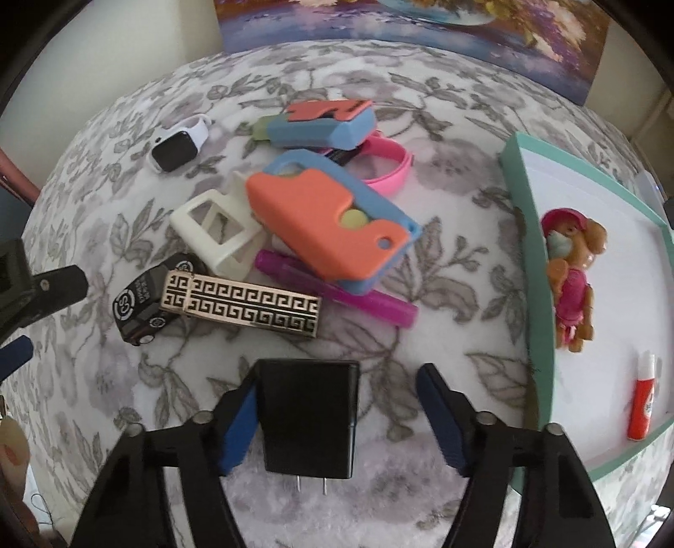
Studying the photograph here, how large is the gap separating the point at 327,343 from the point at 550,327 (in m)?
0.113

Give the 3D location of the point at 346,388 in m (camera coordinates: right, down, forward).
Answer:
(0.002, 0.036, 0.099)

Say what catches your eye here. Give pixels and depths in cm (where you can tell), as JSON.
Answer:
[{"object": "magenta pen", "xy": [358, 299]}, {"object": "black charger", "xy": [309, 417], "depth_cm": 9.8}, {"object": "cloth", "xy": [379, 358], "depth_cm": 12.4}, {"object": "tray", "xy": [526, 253], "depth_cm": 12.5}, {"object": "orange-and-blue toy", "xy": [328, 219], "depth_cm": 9.2}, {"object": "watch", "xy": [179, 145], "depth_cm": 15.3}]

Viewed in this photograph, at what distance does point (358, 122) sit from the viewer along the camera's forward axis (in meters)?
0.122

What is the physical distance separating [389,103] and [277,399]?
0.229 metres

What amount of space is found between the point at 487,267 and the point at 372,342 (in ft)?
0.263

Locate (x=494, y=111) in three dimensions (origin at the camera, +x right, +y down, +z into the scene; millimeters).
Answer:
(150, -181, 172)

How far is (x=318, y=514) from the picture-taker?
103 millimetres

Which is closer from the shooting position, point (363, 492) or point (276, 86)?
point (363, 492)

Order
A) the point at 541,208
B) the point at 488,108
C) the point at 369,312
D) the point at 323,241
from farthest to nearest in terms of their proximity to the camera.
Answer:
the point at 488,108 → the point at 541,208 → the point at 369,312 → the point at 323,241

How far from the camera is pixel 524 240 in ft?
0.417

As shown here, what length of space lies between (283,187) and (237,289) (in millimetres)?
51

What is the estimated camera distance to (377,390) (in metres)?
0.120

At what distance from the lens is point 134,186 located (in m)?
0.170

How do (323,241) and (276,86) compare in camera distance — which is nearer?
(323,241)

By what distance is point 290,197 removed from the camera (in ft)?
0.313

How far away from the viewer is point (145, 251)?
14.9 centimetres

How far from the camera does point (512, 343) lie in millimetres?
121
